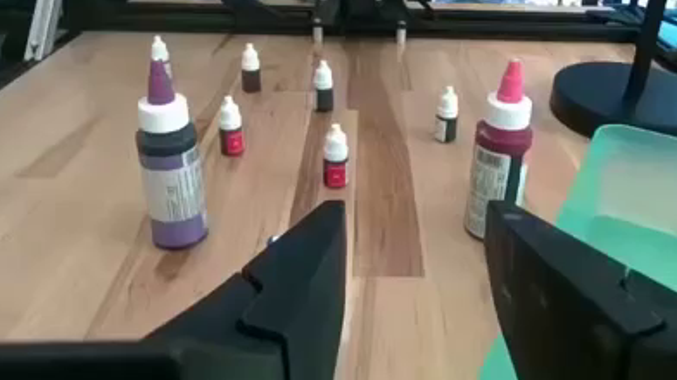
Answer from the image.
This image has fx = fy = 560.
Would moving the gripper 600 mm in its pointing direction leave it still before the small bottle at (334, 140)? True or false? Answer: False.
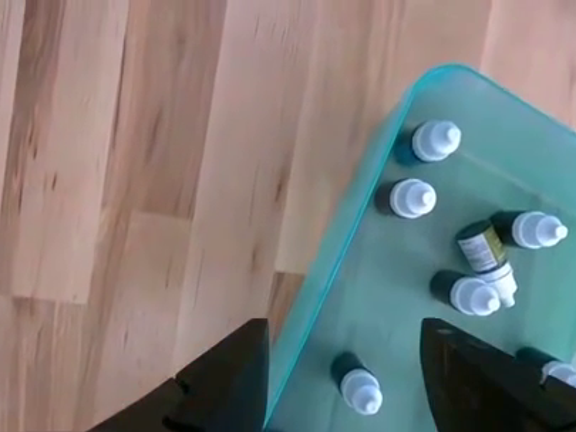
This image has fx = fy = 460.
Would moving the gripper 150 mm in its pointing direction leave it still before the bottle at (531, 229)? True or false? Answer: False.
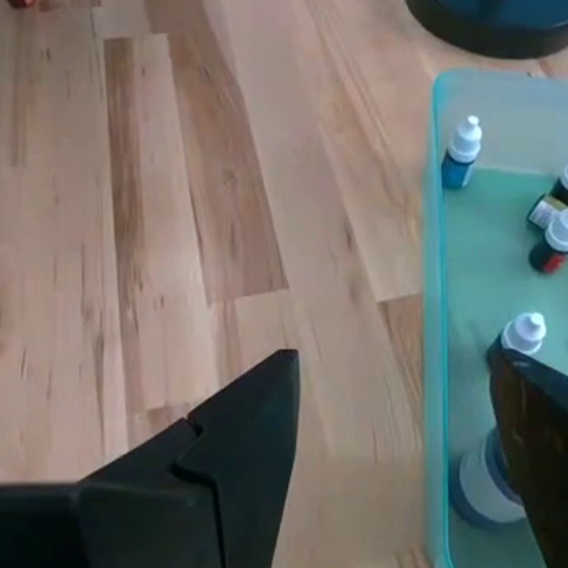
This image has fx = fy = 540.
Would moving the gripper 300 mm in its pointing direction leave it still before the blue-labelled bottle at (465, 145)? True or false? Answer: False.
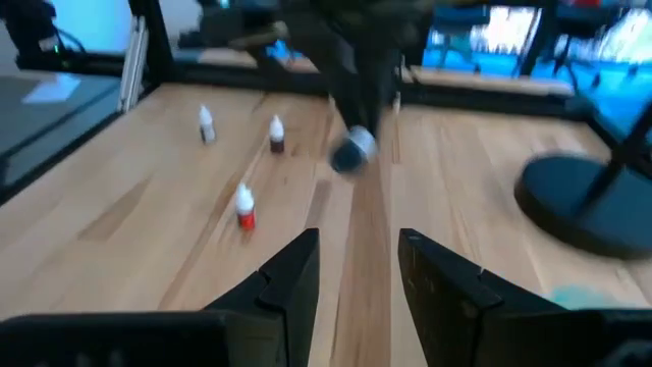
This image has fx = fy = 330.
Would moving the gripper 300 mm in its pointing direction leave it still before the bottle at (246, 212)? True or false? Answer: False.
